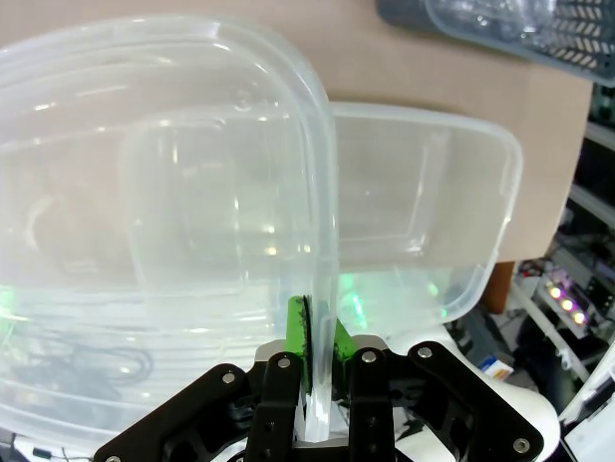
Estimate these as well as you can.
Point <493, 297> sits 171.0cm from the camera.
The distance between the lens and point <96, 287> is 35.8cm.
Relative to the camera, point <589, 156> sits at a depth of 123.4cm.
The photo places point <219, 191> at a depth of 32.7cm.
